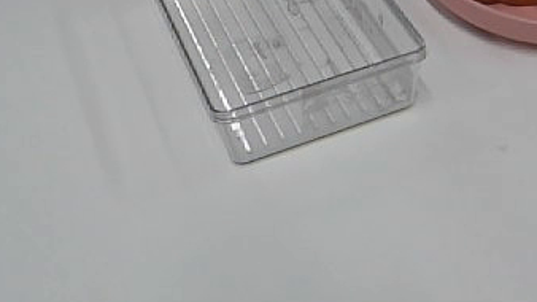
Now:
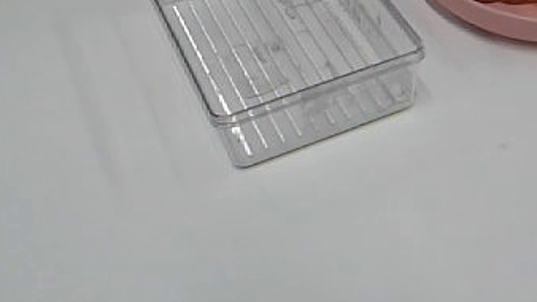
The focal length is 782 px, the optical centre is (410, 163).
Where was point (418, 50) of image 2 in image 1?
[420, 49]
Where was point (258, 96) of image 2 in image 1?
[258, 92]
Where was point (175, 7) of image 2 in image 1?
[177, 1]
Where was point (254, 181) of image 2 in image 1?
[254, 178]
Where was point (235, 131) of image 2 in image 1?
[235, 127]
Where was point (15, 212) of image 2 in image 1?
[12, 203]
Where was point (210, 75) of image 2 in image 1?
[211, 70]
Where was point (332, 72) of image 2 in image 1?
[333, 70]
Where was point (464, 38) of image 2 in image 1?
[466, 39]
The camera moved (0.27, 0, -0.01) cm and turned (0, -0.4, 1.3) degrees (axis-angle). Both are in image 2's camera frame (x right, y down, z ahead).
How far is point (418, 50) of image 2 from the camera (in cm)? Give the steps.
Same point in image 1: (420, 49)
Lens distortion: small
With the camera's turn undone = (420, 49) rotated by (0, 0.4, -1.3) degrees = (423, 49)
Shift in x = 423 - 418 = 5 px, too small to triangulate
Estimated depth ≈ 46.7 cm
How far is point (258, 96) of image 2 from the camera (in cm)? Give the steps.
Same point in image 1: (258, 92)
Lens distortion: small
With the camera's turn undone = (258, 92) rotated by (0, 0.4, -1.3) degrees = (262, 95)
Shift in x = 262 - 258 = 4 px, too small to triangulate
Estimated depth ≈ 51.0 cm
